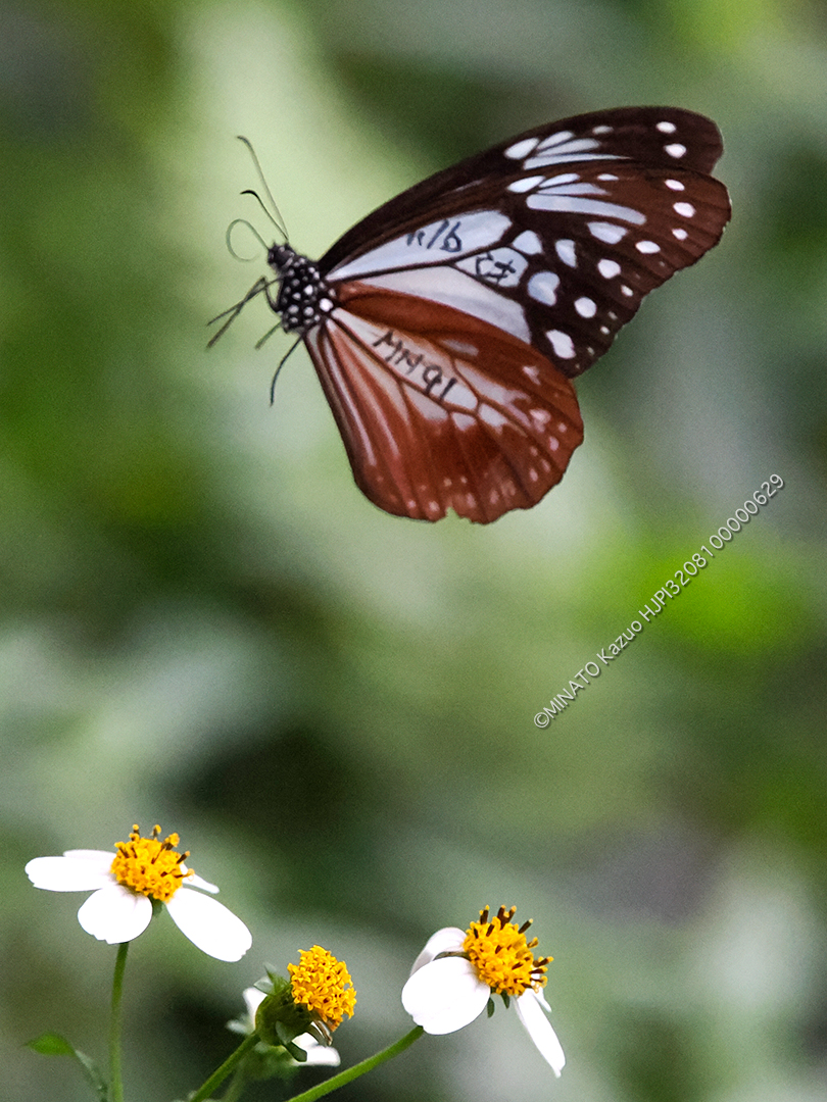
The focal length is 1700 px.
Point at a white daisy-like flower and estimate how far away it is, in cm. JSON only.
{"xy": [142, 892], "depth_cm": 18.8}
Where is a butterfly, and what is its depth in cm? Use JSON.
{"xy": [497, 301], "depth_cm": 20.7}
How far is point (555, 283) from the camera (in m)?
0.209
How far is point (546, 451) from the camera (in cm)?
18.9
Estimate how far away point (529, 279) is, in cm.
20.8
